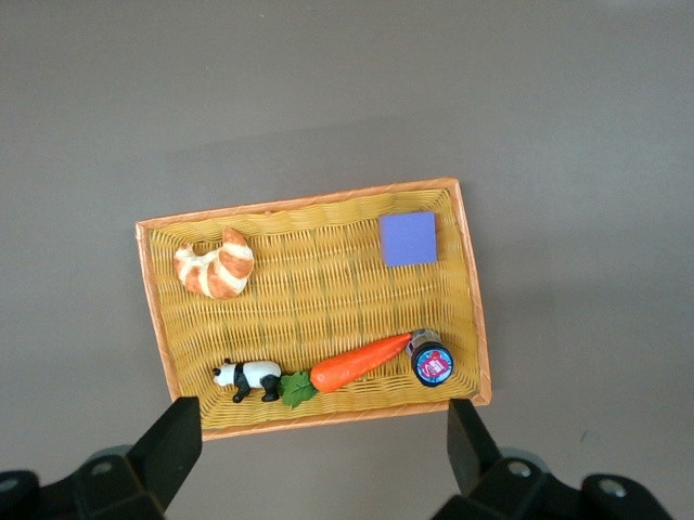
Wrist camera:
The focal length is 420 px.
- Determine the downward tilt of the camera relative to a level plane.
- roughly 86 degrees
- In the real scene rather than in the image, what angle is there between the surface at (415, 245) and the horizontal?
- roughly 1 degree
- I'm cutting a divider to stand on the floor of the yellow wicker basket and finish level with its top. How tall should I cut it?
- roughly 6.3 cm
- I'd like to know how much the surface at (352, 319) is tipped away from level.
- roughly 2 degrees
